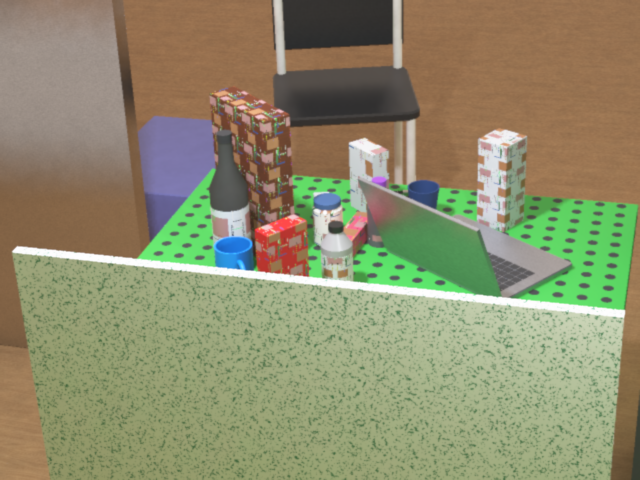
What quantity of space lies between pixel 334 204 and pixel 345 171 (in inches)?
77.24

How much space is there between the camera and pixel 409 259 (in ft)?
8.484

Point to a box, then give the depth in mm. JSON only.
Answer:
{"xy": [501, 179], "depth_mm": 2645}

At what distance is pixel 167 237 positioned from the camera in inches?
107.50

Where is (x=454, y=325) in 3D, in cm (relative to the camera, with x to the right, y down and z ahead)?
(20.9, 13.3, 198.7)

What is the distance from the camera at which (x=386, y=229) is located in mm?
2569

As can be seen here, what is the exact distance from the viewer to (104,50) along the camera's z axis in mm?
3082

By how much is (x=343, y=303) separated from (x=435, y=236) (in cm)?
45.7

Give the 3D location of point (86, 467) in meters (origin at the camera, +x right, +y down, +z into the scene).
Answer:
(-0.428, 0.417, 2.341)

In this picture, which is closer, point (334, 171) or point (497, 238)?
point (497, 238)

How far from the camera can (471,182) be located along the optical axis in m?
4.450

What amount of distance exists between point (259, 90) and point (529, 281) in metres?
2.996

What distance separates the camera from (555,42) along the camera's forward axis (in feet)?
18.754

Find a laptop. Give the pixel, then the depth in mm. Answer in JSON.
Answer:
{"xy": [459, 246], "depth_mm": 2385}

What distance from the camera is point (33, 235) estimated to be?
133.75 inches

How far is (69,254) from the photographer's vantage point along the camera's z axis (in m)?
2.143

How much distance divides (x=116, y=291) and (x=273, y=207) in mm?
488

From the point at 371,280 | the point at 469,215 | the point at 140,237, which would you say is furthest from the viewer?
the point at 140,237

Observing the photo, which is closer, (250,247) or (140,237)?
(250,247)
